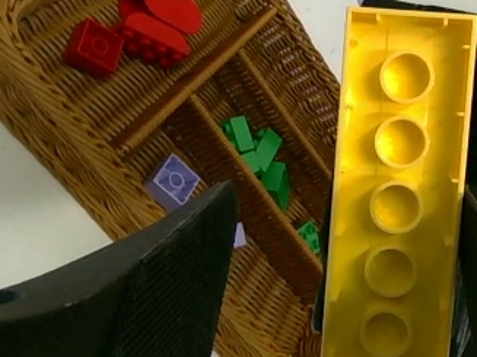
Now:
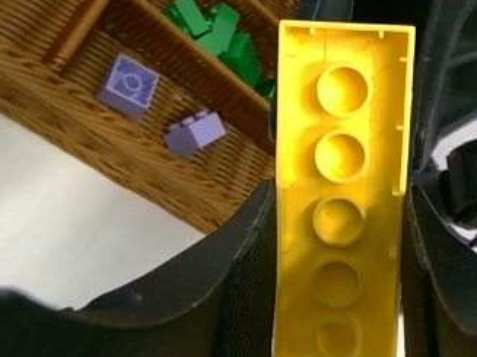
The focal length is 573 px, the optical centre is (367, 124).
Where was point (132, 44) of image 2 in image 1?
[184, 147]
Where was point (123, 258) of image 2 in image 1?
hidden
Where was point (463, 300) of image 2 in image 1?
on the gripper
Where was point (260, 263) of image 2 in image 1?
on the gripper
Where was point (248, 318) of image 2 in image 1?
on the gripper
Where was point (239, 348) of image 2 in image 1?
on the gripper
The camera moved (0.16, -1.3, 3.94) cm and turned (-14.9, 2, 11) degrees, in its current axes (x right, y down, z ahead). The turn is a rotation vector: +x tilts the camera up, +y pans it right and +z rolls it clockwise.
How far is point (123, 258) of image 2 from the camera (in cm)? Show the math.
Same point in image 1: hidden, so can't triangulate
Depth: about 39.1 cm
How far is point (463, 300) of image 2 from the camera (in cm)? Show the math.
Same point in image 1: it moves with the camera, so can't triangulate
Depth: about 7.7 cm
